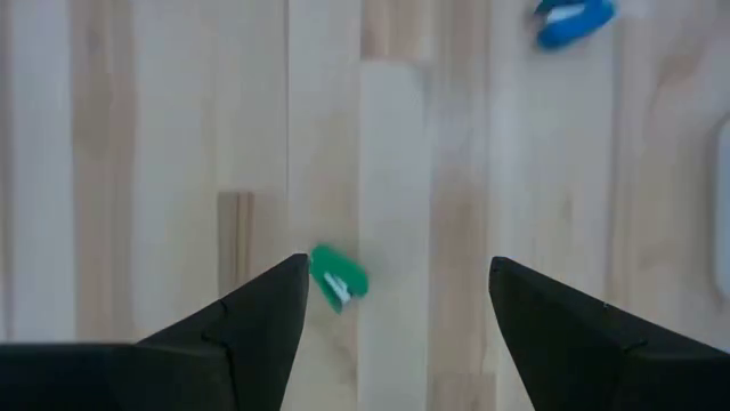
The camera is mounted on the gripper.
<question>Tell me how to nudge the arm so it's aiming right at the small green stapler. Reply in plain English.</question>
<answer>The end effector points straight at the small green stapler after shifting 25 mm to the left and 56 mm down.</answer>
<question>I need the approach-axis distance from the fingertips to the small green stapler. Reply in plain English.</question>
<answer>Along the gripper's pointing direction, the small green stapler lies ahead of the fingertips by 89 mm.</answer>
